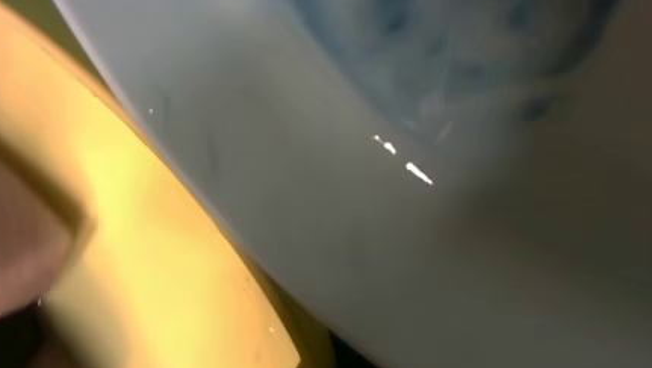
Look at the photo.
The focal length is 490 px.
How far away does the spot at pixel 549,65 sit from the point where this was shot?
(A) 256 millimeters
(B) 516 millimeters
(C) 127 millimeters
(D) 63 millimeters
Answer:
D
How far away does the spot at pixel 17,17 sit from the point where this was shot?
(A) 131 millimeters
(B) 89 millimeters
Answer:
B
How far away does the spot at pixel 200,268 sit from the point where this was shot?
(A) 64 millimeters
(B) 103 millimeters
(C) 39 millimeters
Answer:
B
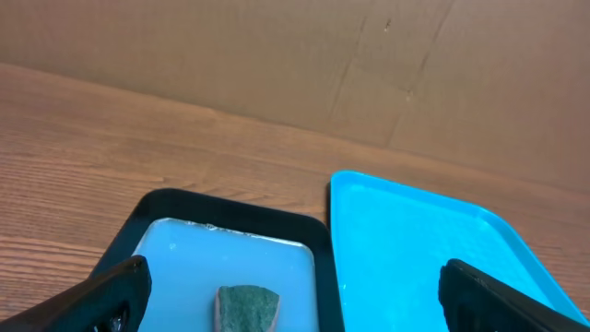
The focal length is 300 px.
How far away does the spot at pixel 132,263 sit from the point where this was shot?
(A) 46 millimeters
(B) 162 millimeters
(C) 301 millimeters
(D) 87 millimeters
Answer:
D
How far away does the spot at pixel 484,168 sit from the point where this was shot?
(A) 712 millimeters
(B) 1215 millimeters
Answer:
A
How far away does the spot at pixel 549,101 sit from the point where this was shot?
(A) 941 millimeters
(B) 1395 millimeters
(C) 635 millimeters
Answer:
C
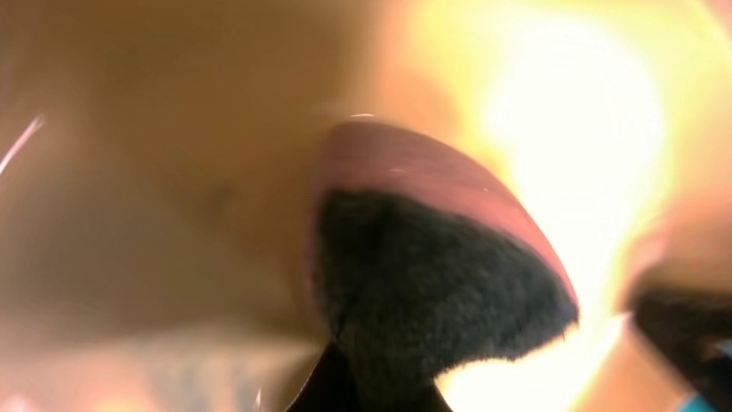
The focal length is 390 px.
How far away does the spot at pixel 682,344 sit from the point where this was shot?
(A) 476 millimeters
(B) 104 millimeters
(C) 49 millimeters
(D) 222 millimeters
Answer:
B
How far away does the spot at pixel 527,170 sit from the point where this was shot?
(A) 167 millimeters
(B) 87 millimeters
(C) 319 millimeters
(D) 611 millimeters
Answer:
B
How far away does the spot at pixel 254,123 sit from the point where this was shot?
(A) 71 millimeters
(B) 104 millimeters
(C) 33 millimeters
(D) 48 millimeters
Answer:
A
